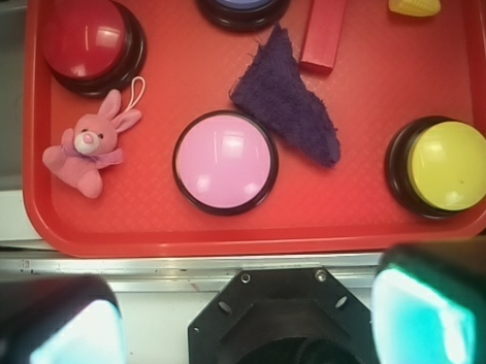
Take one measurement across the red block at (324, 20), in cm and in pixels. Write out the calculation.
Actual size ~ 2.9 cm
Endpoints: (310, 17), (341, 24)
Apparent size = sqrt((341 - 310)**2 + (24 - 17)**2) = 32 px
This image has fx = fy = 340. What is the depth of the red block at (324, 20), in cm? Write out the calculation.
Distance = focal length * actual size / apparent size = 340 * 2.9 / 32 = 30.8 cm
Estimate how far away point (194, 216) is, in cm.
30.7
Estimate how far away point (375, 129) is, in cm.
31.3
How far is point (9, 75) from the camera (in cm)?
32.1
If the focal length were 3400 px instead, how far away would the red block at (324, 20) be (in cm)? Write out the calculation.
Distance = focal length * actual size / apparent size = 3400 * 2.9 / 32 = 308.1 cm
